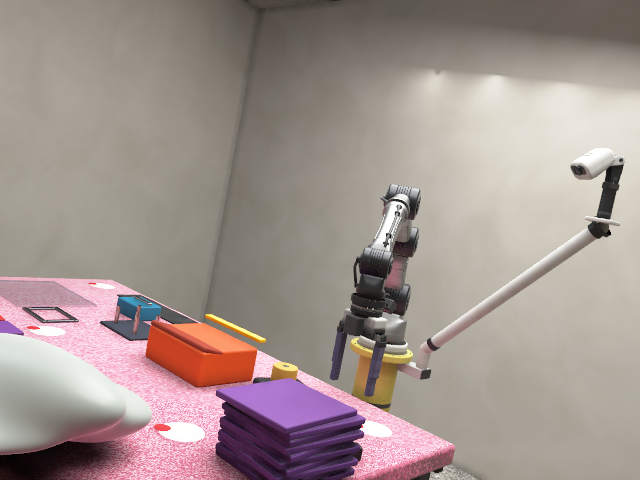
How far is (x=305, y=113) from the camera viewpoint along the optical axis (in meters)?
4.113

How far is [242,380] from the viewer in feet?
5.084

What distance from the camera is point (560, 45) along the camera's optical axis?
9.727 feet

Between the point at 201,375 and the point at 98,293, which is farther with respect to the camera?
the point at 98,293

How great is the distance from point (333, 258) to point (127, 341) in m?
2.231

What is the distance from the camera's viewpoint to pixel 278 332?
4.128m

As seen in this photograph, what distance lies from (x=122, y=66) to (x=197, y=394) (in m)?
2.983

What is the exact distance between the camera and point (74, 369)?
3.022 feet

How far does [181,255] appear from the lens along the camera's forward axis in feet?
14.527

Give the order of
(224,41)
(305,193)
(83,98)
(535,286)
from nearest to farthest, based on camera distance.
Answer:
(535,286) → (83,98) → (305,193) → (224,41)

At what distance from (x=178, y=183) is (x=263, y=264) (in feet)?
2.729

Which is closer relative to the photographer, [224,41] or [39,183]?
[39,183]

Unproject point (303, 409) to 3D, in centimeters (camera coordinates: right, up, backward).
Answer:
(-2.9, -30.2, -108.1)

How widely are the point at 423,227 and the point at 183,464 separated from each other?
2.531 meters

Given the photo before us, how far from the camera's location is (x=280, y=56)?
4.325 metres

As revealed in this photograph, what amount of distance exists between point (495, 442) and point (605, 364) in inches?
26.97

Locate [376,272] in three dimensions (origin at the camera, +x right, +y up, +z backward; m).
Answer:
(0.108, -0.062, -1.156)

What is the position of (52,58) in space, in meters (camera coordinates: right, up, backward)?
(-1.552, 1.053, -3.518)

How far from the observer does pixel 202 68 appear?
13.956 ft

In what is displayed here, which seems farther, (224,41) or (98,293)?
(224,41)

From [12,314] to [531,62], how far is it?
2600mm

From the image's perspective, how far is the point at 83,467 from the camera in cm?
99.1

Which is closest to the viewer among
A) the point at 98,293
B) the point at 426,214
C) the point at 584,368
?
the point at 98,293
